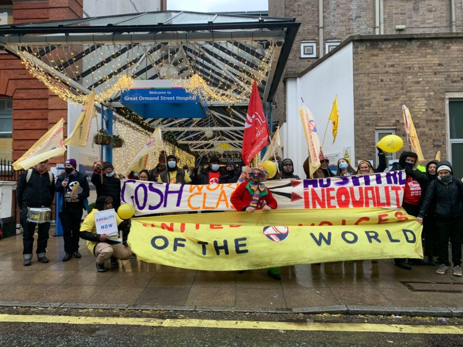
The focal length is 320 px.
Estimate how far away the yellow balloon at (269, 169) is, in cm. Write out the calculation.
Edges: (264, 160), (274, 176)
Physical size ≈ 34.7 cm
Size in pixels = sqrt((274 - 264)^2 + (176 - 160)^2) = 19 px
Depth = focal length * physical size / size in pixels = 320 * 34.7 / 19 = 584.4 cm
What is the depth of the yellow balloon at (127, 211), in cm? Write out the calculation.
Edges: (117, 211), (135, 211)
Physical size ≈ 30.8 cm
Size in pixels = 135 - 117 = 18 px
Depth = focal length * physical size / size in pixels = 320 * 30.8 / 18 = 547.6 cm
